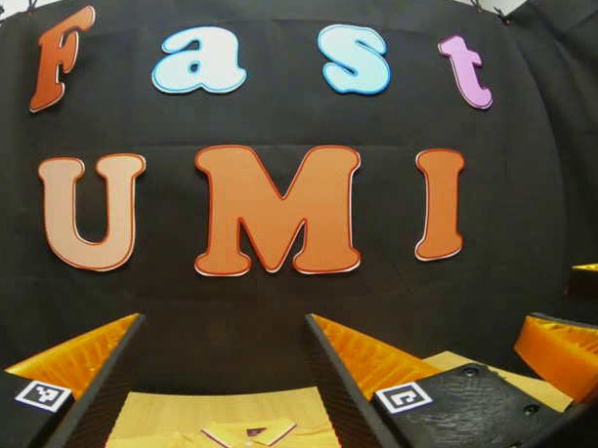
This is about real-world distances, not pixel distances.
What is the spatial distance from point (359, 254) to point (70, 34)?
1153mm

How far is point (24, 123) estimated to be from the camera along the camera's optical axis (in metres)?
0.60

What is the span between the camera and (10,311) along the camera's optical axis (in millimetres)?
549

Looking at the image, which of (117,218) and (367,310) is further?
(367,310)

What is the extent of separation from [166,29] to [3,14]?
107.2cm

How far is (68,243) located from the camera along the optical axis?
1.989ft

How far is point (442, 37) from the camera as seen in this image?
0.78m

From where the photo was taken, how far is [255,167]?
669 millimetres

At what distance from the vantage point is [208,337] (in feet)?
2.26

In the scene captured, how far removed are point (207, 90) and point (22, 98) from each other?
614 mm

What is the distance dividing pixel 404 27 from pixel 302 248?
83.5cm

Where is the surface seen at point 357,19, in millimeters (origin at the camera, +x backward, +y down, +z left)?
(-803, -730, -238)

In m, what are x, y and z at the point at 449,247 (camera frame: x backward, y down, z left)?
(-0.781, 0.083, -0.413)

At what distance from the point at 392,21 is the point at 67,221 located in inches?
46.35

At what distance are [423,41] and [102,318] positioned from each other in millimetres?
1284

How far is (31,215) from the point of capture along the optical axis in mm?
593

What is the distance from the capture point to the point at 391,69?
759mm

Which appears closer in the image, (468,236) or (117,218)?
(117,218)

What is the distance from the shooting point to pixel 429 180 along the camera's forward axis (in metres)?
0.75

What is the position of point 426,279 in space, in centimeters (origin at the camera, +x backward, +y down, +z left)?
(-77.8, 17.4, -34.4)
